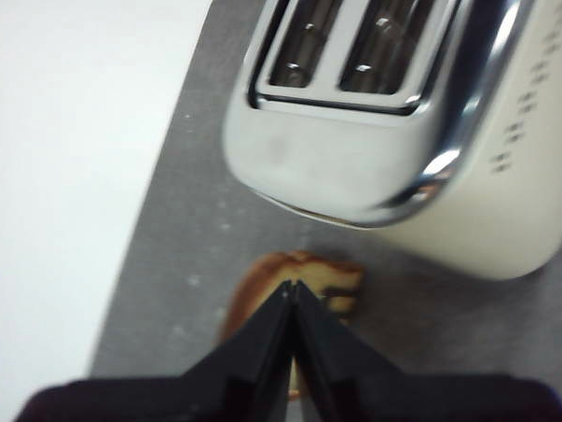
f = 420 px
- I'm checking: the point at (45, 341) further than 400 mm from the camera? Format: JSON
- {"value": true}
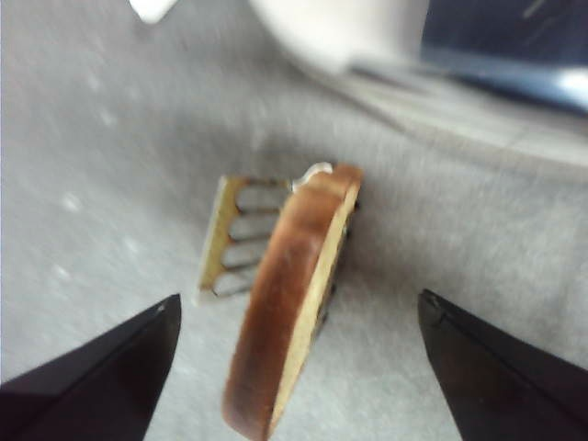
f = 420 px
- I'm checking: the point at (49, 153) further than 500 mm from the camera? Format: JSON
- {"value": false}
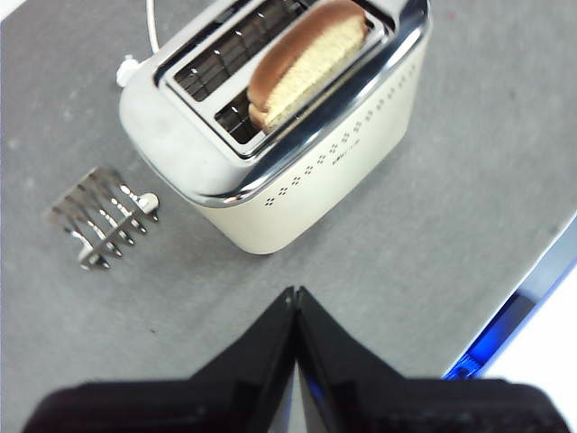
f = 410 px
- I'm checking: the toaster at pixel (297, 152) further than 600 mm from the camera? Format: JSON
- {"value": false}
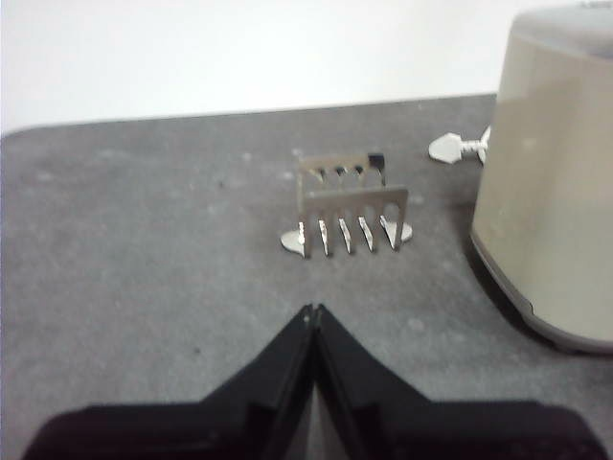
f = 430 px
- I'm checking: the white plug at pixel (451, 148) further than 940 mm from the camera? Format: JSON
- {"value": false}
